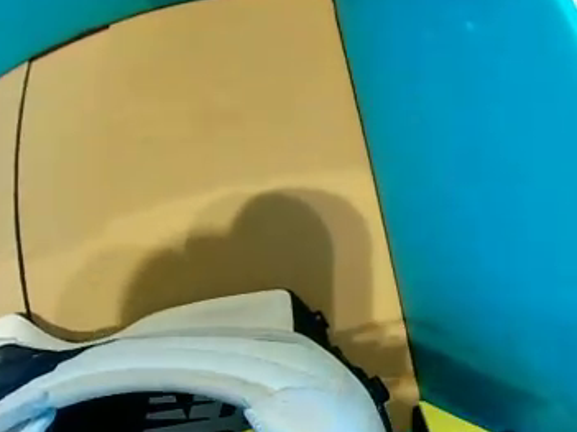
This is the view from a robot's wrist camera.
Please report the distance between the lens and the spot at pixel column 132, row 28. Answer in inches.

7.2

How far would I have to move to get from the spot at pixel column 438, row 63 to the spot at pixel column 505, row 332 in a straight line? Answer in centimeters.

9.8

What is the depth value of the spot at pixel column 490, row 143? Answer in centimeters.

9.0

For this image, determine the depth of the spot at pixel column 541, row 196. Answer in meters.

0.072

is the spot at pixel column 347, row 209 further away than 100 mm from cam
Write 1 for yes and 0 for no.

1

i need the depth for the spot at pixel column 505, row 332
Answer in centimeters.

9.2

